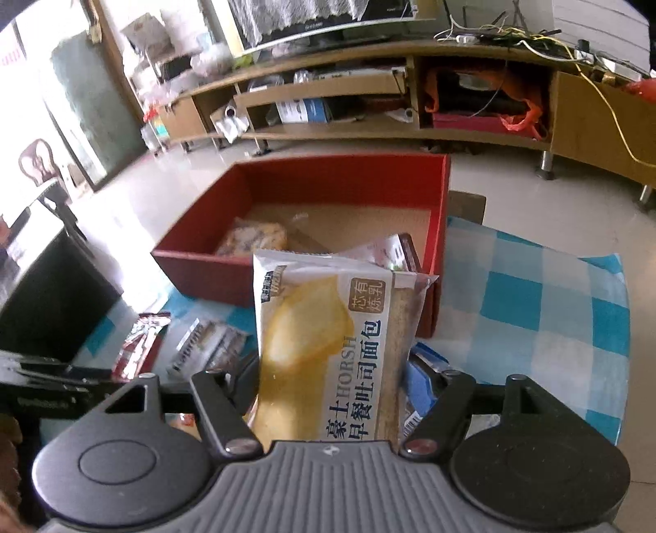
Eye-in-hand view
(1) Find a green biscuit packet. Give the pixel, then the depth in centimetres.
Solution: I can't find the green biscuit packet in this picture.
